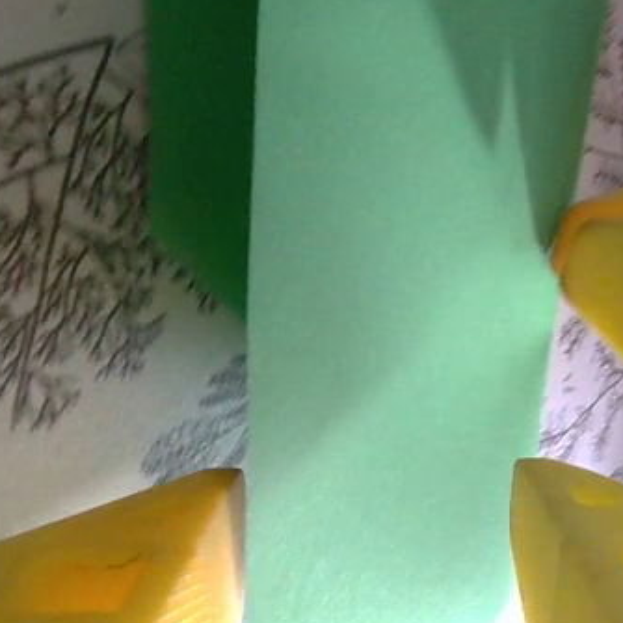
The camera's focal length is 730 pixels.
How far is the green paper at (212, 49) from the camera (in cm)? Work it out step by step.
Real size ≈ 1.3 cm
Edge pixels: (149, 49), (253, 49)
Size in the image = 253 − 149 = 104 px
Depth = focal length × real size / size in the image = 730 × 1.3 / 104 = 9.1 cm
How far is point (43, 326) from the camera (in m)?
0.09
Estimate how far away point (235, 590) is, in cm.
8.7
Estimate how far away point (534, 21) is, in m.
0.12
